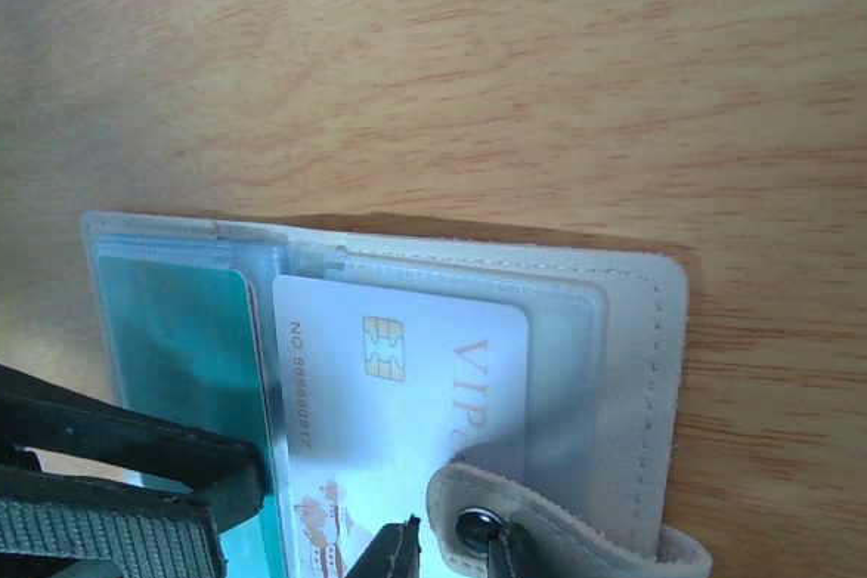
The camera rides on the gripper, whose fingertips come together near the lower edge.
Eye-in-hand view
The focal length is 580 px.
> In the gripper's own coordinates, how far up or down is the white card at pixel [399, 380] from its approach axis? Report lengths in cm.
Shift 2.2 cm up.
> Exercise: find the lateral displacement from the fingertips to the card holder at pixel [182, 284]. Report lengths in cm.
Probably 6.1 cm to the left.
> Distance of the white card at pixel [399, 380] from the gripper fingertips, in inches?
Something like 1.2 in.
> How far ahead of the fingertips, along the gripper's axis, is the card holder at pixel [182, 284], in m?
About 0.052 m, forward only.
